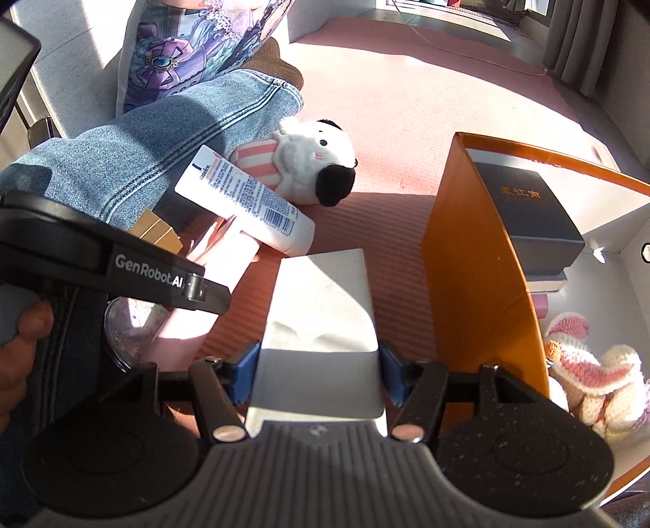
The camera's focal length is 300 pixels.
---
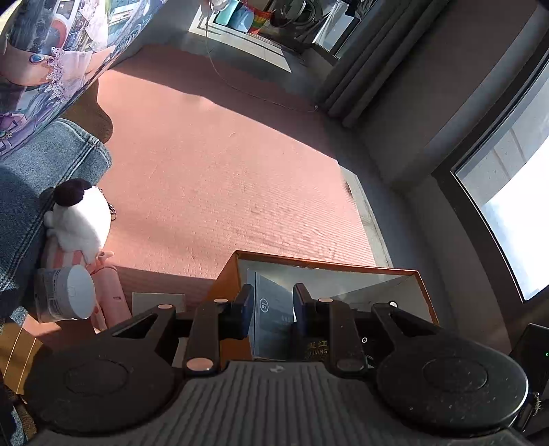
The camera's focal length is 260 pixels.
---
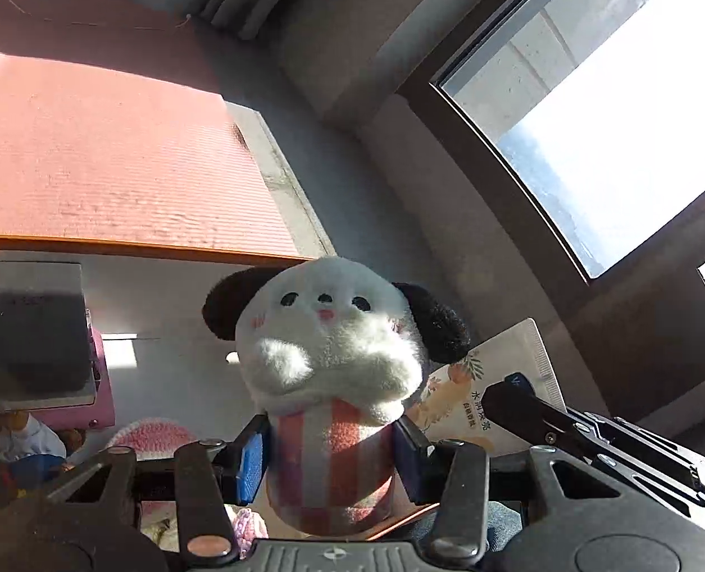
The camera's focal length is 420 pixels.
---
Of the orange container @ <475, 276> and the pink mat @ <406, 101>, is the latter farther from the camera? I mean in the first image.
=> yes
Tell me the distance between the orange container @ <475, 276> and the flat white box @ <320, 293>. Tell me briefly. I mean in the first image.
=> Around 3.4 in.
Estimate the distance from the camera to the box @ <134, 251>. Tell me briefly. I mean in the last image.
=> The box @ <134, 251> sits about 9.0 in away.
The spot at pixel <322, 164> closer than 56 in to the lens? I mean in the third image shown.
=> yes
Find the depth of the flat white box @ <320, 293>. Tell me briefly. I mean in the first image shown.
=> I'd estimate 5.9 in.
